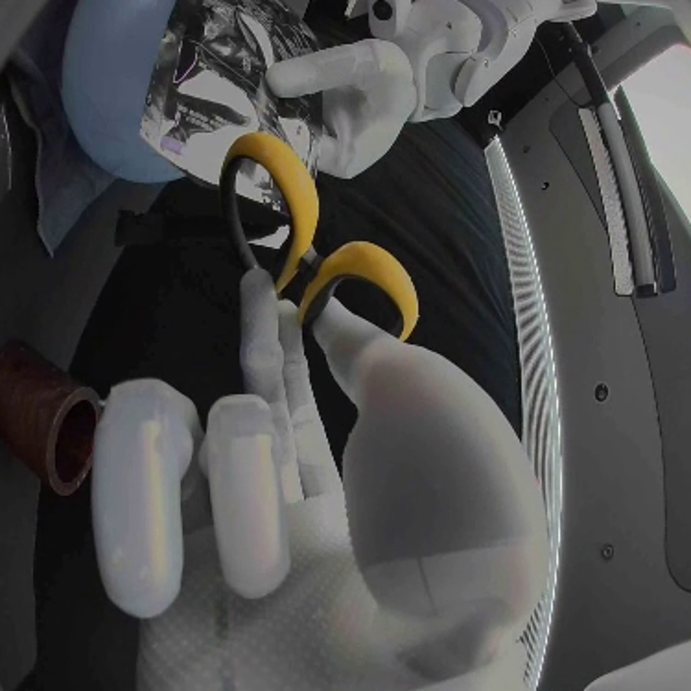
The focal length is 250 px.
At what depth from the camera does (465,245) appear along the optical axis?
1.357m

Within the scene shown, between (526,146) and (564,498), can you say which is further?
(526,146)

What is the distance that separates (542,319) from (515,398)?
0.474 m

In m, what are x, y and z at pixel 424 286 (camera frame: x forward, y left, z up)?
(1.070, -0.353, 0.215)

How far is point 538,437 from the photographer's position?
3.803 ft

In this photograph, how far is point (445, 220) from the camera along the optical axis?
4.329ft

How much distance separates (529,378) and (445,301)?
78.4 cm

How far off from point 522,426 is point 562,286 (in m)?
0.781

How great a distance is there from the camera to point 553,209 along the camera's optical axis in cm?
136.2

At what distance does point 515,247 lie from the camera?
5.271 feet

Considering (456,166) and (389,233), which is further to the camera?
(456,166)

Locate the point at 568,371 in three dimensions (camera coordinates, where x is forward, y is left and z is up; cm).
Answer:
(109.4, -129.7, -8.4)

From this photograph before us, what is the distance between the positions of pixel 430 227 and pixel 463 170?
3.089 feet

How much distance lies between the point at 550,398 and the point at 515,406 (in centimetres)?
22.6

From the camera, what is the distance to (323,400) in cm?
67.6

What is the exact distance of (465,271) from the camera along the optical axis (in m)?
1.284

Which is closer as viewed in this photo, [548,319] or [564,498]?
[564,498]

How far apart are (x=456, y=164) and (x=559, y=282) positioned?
3.391 feet

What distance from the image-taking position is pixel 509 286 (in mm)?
1536

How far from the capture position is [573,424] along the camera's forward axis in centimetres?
99.1

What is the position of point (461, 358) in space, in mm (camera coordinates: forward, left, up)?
(1090, -546, -41)
